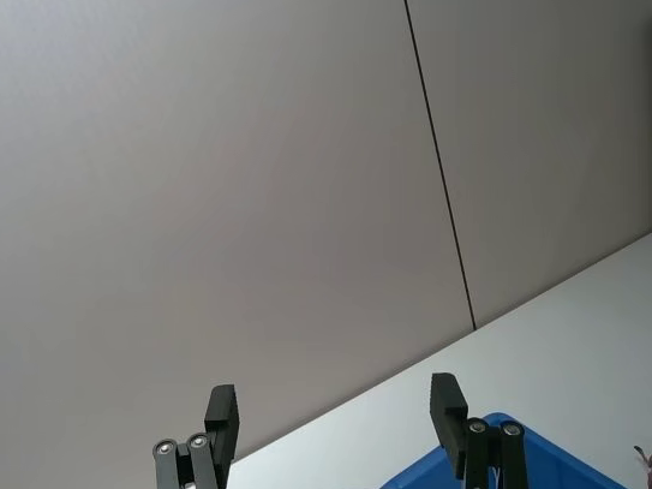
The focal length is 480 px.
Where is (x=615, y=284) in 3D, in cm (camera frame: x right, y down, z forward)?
(42.8, 5.9, 71.4)

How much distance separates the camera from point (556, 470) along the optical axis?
1.270 ft

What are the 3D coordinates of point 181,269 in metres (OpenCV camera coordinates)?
(-0.156, 0.027, 0.506)

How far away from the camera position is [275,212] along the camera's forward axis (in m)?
0.541

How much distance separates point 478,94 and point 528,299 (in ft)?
1.060

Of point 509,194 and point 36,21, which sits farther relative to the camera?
point 509,194

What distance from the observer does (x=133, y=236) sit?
0.480 m

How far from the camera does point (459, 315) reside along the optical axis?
0.682m

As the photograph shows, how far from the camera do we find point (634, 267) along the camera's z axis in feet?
2.430

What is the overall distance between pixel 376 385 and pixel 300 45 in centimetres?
43.9

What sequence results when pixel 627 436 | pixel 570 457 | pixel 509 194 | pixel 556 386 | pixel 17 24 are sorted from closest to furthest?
pixel 570 457
pixel 17 24
pixel 627 436
pixel 556 386
pixel 509 194

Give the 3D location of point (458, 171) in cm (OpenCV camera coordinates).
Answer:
(17.6, -9.8, 63.8)

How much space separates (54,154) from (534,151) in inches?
24.18

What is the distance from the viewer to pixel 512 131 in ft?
2.180

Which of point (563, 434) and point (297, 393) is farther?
point (297, 393)

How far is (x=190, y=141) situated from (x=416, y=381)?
1.344ft

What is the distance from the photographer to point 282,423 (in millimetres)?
590

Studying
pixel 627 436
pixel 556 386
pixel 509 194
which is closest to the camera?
pixel 627 436

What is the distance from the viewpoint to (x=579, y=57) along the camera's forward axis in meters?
0.689

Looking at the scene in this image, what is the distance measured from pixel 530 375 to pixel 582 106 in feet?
1.342

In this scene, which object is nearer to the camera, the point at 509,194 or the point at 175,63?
the point at 175,63

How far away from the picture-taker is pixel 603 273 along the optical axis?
0.750 metres

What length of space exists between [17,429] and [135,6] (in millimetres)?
434
